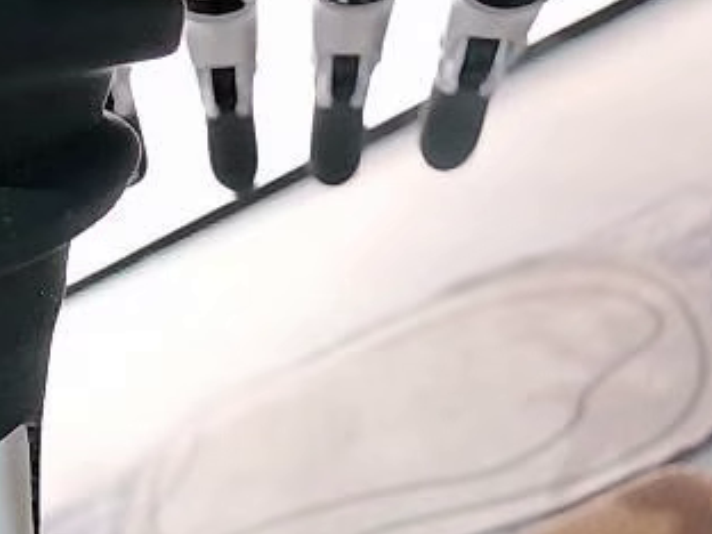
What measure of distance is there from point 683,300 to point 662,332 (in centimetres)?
5.9

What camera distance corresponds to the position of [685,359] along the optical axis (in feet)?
2.47

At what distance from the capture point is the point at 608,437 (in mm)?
694

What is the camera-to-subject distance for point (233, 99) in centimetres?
15.0

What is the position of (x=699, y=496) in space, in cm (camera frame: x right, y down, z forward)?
(16.7, 11.4, 37.1)

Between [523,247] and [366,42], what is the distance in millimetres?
947

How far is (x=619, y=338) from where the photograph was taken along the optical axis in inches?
32.17

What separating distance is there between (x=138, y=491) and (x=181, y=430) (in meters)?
0.12

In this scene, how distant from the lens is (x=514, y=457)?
0.71 meters

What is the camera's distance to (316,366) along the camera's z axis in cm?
99.4

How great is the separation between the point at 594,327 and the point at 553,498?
0.26m

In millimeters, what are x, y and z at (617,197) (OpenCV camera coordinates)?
(362, -92, 1092)

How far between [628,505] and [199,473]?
0.61 metres

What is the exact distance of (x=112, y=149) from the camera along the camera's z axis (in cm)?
6.7

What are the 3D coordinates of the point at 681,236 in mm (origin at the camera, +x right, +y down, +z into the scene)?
(388, -32, 946)

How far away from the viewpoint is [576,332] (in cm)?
85.1

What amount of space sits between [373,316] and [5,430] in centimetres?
99.7

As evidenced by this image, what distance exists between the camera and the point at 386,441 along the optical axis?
0.79m
